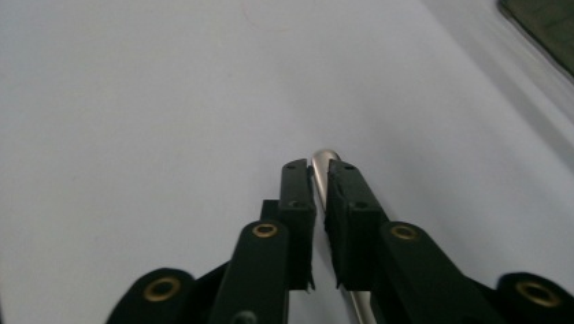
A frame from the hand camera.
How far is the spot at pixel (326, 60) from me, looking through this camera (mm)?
about 147 mm

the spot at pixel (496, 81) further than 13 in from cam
nope

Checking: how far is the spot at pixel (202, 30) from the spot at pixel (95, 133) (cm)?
about 7.5 cm

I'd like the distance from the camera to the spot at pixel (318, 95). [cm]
about 14.1 cm

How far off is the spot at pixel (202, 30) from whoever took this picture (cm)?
about 15.8 cm

